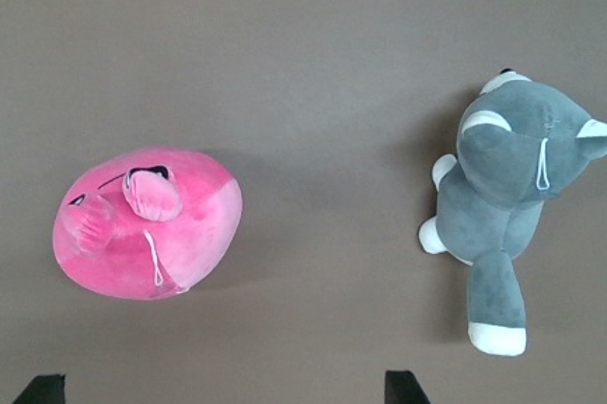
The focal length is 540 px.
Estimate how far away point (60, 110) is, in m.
0.610
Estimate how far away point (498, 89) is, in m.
0.498
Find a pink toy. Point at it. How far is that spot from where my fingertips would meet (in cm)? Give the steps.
Where the fingertips would meet: pixel (225, 382), depth ≈ 16.4 cm
Pink toy: pixel (147, 220), depth ≈ 46.2 cm
Ahead = object depth − fingertip depth = 46.2 − 16.4 = 29.8 cm
Right of the fingertips ≈ -8.6 cm
Down from the fingertips ≈ -2.9 cm
Total distance = √(ahead² + right² + down²) = √(29.8² + (-8.6)² + (-2.9)²) = 31.2 cm
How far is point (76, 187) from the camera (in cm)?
49.9
